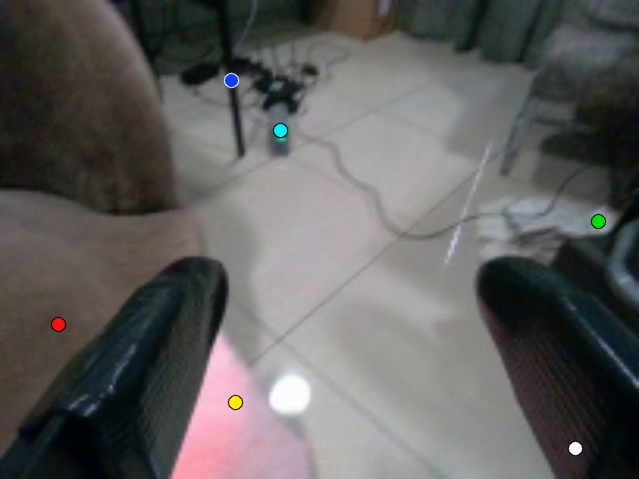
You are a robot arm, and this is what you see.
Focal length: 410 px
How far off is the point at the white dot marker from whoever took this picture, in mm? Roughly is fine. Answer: 66
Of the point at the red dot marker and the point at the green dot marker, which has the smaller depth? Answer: point at the red dot marker
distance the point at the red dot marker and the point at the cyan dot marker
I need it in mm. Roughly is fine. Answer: 1099
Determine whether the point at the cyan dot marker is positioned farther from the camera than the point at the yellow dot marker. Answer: yep
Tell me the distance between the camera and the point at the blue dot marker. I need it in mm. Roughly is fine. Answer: 1276
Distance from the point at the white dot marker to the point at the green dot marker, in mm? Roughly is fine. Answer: 1347
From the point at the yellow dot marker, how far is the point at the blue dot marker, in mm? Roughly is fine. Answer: 1075
